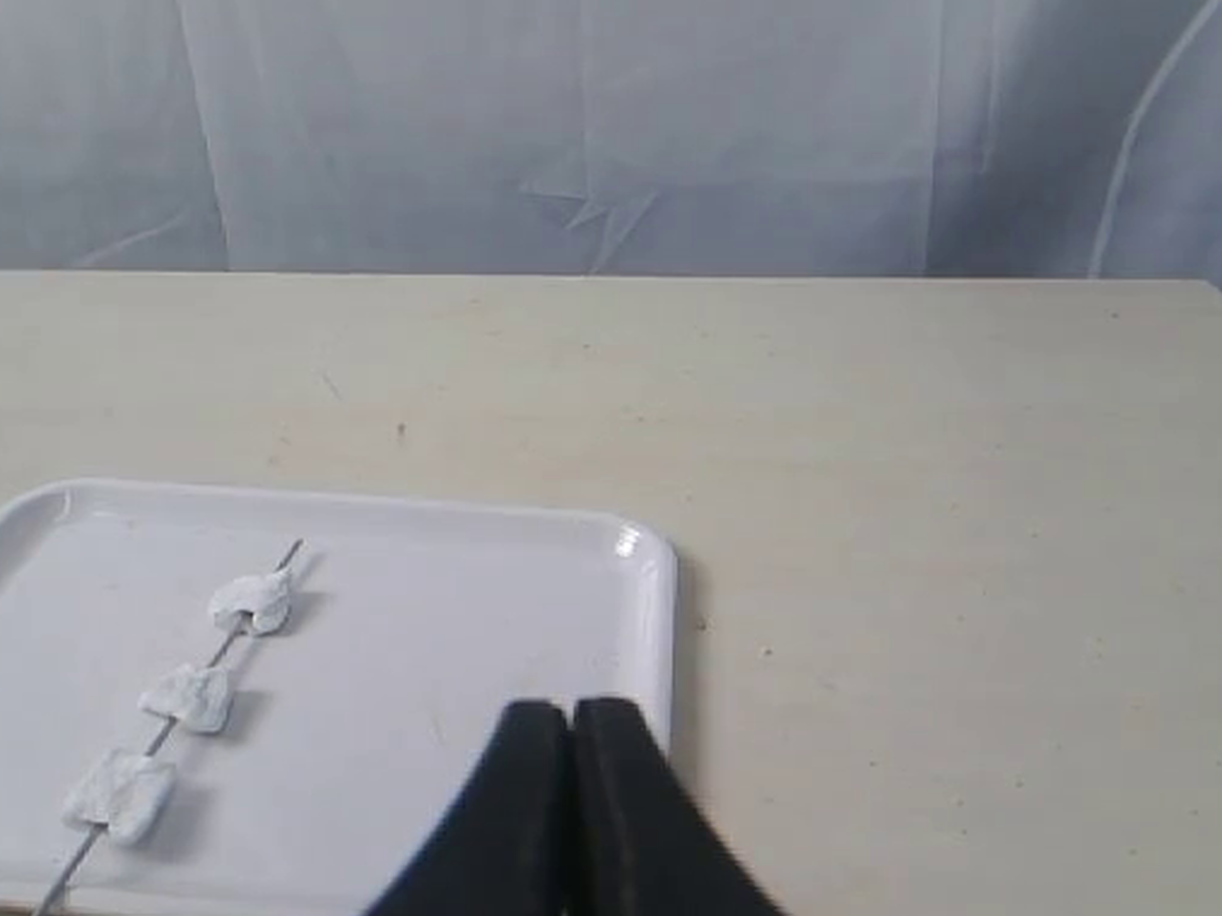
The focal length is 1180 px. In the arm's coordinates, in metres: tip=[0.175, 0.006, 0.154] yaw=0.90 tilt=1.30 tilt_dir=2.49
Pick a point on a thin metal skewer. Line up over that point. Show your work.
Thin metal skewer: pixel (95, 830)
Spot straight below the gripper: below the picture
Offset right in the picture ≈ -0.138 m
Offset up in the picture ≈ 0.137 m
Picture right, in the arm's axes = (cos(yaw), sin(yaw)) = (cos(0.90), sin(0.90)) = (0.622, 0.783)
Picture up, in the arm's axes = (-sin(yaw), cos(yaw)) = (-0.783, 0.622)
Move = offset right × picture right + offset up × picture up = -0.138 × (0.622, 0.783) + 0.137 × (-0.783, 0.622) = (-0.193, -0.023) m
Goal = tip + move = (0.175, 0.006) + (-0.193, -0.023) = (-0.018, -0.017) m
Length of the move = √((-0.193)² + (-0.023)²) = 0.194 m
Lined up to begin with (within 0.02 m)? 0.194 ≥ 0.02, so no
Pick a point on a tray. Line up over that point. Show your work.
Tray: pixel (439, 613)
Spot straight below the gripper: below the picture
Offset right in the picture ≈ -0.051 m
Offset up in the picture ≈ 0.236 m
Picture right, in the arm's axes = (cos(yaw), sin(yaw)) = (cos(0.90), sin(0.90)) = (0.622, 0.783)
Picture up, in the arm's axes = (-sin(yaw), cos(yaw)) = (-0.783, 0.622)
Move = offset right × picture right + offset up × picture up = -0.051 × (0.622, 0.783) + 0.236 × (-0.783, 0.622) = (-0.217, 0.107) m
Goal = tip + move = (0.175, 0.006) + (-0.217, 0.107) = (-0.042, 0.113) m
Length of the move = √((-0.217)² + 0.107²) = 0.242 m
Lined up to begin with (within 0.02 m)? 0.242 ≥ 0.02, so no
